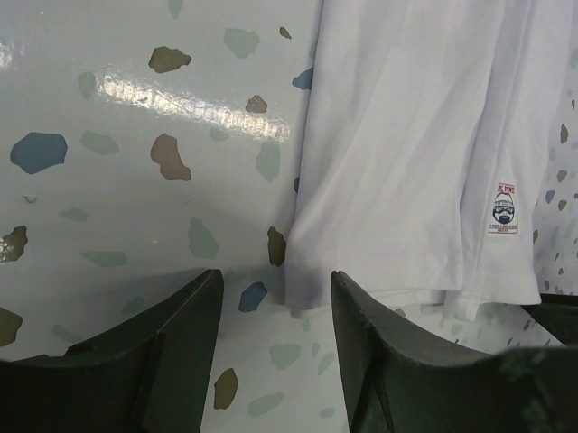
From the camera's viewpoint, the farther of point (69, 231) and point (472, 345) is point (472, 345).
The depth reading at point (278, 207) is 16.4 cm.
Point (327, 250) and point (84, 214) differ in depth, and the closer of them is point (84, 214).
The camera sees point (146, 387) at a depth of 7.1 cm.
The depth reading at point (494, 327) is 30.4 cm.
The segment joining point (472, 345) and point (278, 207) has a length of 22.7 cm.
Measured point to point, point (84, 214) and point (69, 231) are 0.7 cm apart.
